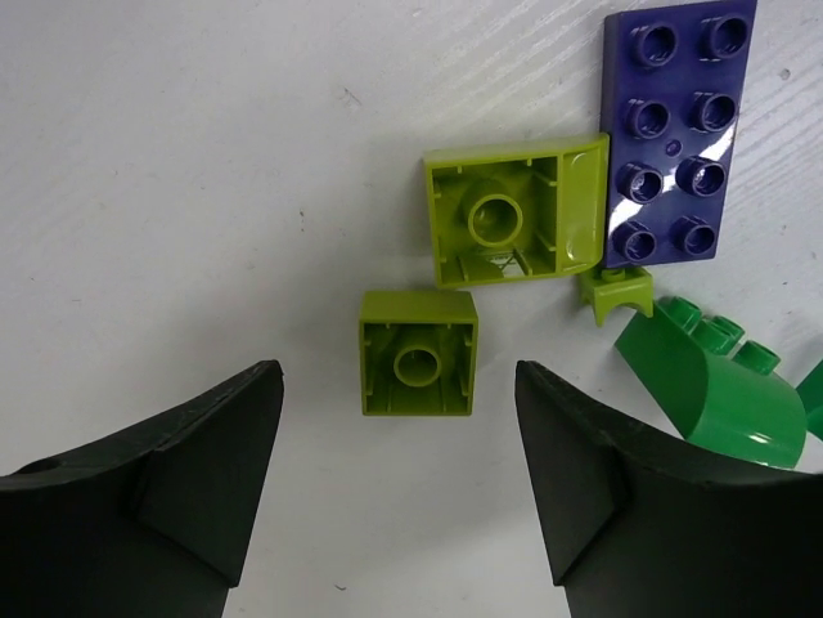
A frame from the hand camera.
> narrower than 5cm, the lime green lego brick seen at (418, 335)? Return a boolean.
true
